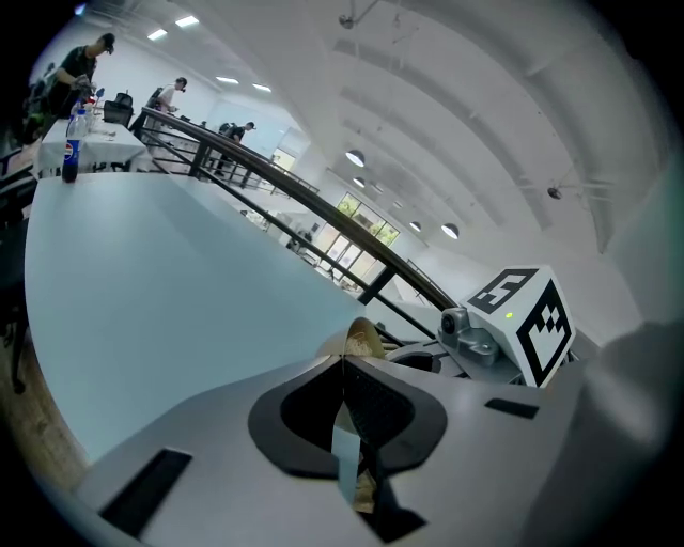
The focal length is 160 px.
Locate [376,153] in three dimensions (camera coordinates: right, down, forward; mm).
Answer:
(1169, -3816, 4313)

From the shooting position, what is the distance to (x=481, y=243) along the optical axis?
3927mm

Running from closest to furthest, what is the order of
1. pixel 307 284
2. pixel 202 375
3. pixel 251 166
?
pixel 202 375 → pixel 307 284 → pixel 251 166

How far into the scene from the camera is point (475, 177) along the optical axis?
2.764 meters

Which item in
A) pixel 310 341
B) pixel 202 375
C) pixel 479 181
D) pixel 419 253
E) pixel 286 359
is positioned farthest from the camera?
pixel 419 253

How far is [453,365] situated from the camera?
106 millimetres

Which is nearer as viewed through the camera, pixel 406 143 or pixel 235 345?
pixel 235 345

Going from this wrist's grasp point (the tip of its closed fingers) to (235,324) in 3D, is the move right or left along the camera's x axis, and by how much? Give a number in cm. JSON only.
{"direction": "left", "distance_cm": 22.9}

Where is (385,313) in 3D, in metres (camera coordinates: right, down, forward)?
(0.832, 0.712, 2.834)

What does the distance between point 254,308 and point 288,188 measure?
2.079ft

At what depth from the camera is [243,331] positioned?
11.85 inches

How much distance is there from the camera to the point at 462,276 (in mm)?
4169

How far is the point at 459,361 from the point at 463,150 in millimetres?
4349

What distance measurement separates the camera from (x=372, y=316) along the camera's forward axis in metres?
2.880

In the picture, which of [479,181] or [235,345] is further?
[479,181]

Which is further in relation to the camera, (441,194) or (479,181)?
(441,194)

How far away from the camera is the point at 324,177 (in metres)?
6.120

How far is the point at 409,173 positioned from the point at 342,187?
9.400 feet

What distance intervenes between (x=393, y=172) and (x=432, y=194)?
1.452 metres

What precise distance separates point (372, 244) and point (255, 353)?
2.204ft

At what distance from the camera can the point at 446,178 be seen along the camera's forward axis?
11.492 ft

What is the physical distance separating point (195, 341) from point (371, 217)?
6875mm

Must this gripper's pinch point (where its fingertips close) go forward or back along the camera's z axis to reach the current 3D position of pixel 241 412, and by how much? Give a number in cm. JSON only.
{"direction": "back", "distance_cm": 6.3}

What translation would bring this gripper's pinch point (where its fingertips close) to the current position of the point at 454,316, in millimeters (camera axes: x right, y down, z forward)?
(95, -15, 15)

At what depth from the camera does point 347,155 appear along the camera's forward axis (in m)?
3.438

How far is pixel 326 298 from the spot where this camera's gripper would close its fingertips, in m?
0.505

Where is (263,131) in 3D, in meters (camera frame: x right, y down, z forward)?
(-2.415, -4.547, 3.858)
